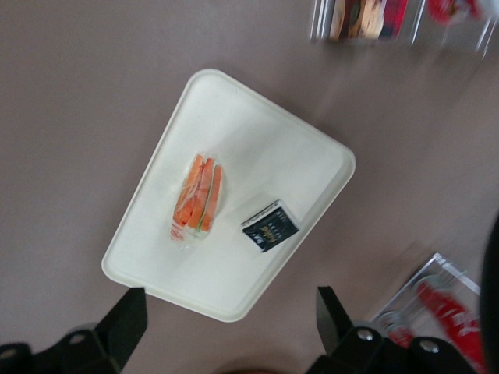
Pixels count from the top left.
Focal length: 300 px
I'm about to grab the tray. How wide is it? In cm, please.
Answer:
The true width of the tray is 27.0 cm.
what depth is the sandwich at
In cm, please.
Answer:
In this image, the depth of the sandwich is roughly 37.7 cm.
